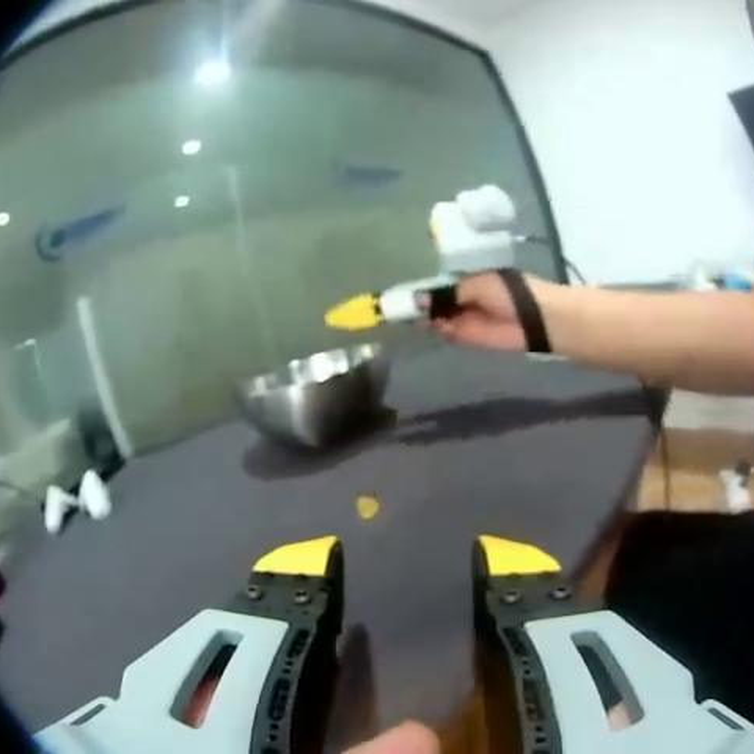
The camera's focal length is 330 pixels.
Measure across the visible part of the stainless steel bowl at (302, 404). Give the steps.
Actual size ~ 15.8 cm
Edges: (255, 426), (387, 370)
Size in pixels = sqrt((387 - 255)**2 + (426 - 370)**2) = 143 px
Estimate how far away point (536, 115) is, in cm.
121.1
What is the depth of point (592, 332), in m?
0.244
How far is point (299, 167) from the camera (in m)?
0.721
